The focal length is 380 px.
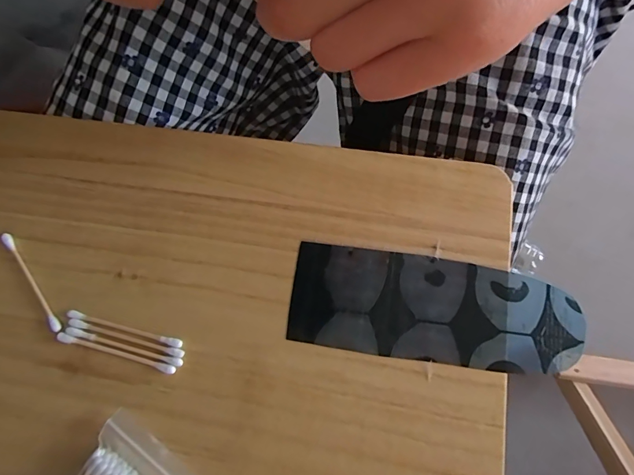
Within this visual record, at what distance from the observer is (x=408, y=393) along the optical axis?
219 mm

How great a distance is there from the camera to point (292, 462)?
0.692 feet

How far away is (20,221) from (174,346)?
13.1 cm

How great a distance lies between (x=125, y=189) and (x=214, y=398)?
0.14 metres

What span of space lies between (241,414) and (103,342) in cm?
9.2

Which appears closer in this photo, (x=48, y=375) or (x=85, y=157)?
(x=48, y=375)

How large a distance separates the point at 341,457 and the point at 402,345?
0.231 ft

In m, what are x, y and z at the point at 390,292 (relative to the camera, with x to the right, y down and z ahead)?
(0.044, 0.033, 0.231)

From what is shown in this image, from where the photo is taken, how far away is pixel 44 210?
9.67 inches

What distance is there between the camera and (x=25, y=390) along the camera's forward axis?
222 millimetres

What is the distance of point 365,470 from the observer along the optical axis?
8.31 inches

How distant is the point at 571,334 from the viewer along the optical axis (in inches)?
8.95

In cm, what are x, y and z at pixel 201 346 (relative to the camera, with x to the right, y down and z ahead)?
(-6.8, 6.4, 22.4)

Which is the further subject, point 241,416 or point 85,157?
point 85,157

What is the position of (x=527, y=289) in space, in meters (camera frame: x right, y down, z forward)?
(0.126, 0.031, 0.229)

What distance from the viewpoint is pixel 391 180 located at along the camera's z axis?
0.24 m

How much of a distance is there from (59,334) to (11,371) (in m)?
0.04

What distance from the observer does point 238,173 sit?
0.25 m

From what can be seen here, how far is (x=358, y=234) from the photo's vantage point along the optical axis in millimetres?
237

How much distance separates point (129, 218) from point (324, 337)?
0.14 m

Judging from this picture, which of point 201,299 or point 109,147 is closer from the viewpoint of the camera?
point 201,299
